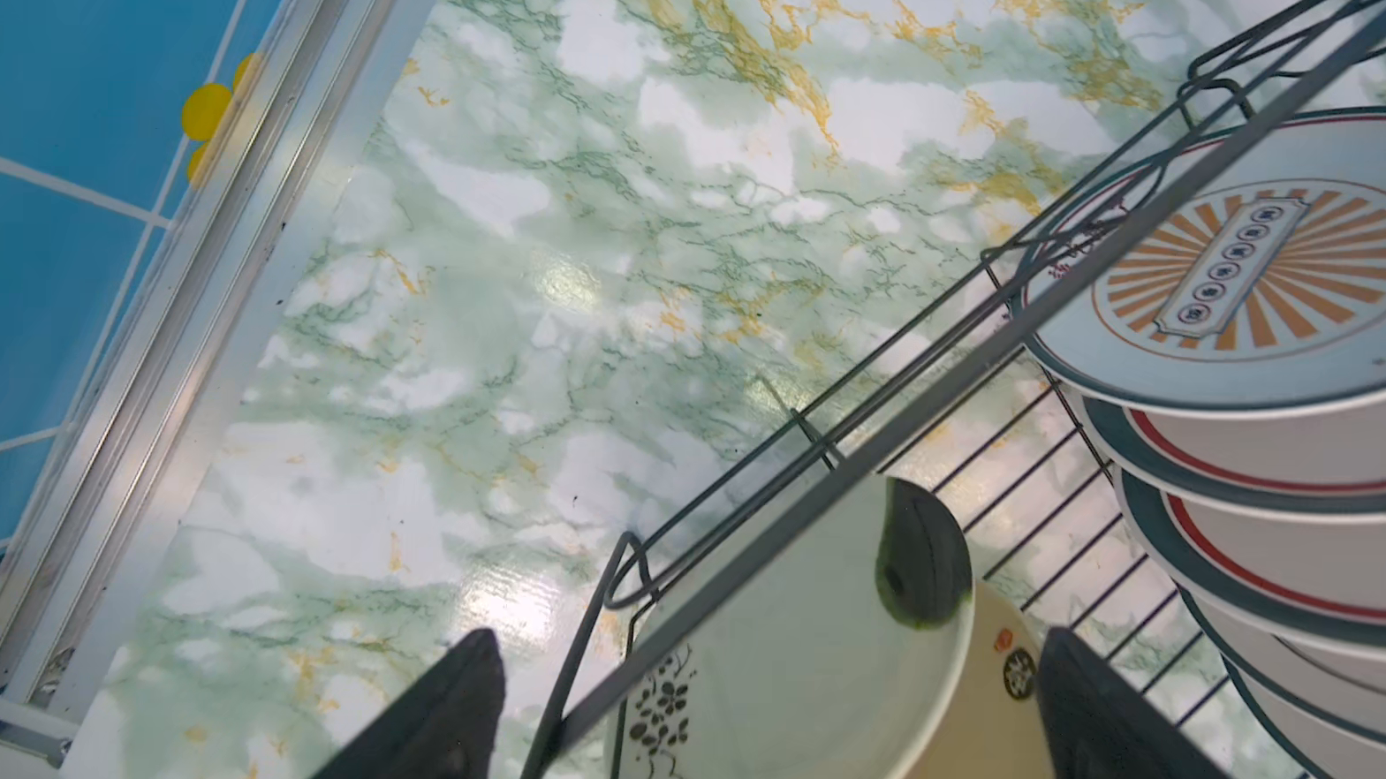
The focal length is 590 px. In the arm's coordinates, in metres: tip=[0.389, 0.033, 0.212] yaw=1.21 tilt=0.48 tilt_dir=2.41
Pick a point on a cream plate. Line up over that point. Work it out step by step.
Cream plate: at (1374, 252)
Where the gripper would land: (681, 423)
Gap right in the image ≈ 0.229 m
Gap up in the image ≈ 0.069 m
Image right, in the arm's axes = (cos(yaw), sin(yaw)) = (cos(1.21), sin(1.21)) = (0.353, 0.936)
Image up, in the arm's axes = (-sin(yaw), cos(yaw)) = (-0.936, 0.353)
Move = gap right * image right + gap up * image up = 0.229 * (0.353, 0.936) + 0.069 * (-0.936, 0.353) = (0.016, 0.239) m
Target = tip + move = (0.389, 0.033) + (0.016, 0.239) = (0.405, 0.272) m
Length of the move = sqrt(0.016^2 + 0.239^2) = 0.240 m
Lined up before the move (within 0.02 m)? 0.240 >= 0.02, so no
